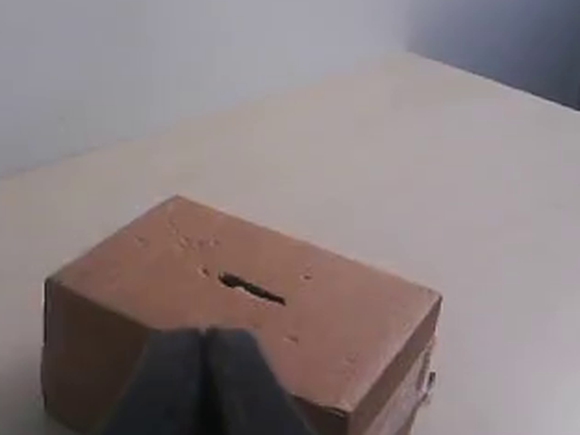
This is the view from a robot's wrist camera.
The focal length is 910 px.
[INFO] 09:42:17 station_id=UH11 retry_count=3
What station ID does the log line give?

UH11

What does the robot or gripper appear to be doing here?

Approaching a cardboard box

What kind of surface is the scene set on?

It is a plain, pale, flat surface, like a tabletop.

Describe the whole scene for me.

A brown cardboard box with a dark slot in its top sits on a plain, pale surface. A blurry dark shape, probably part of the gripper, shows at the bottom edge in front of it. The background is a plain grey-white area with a darker patch in the top right corner.

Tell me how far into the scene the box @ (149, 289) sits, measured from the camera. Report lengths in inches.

20.5 inches

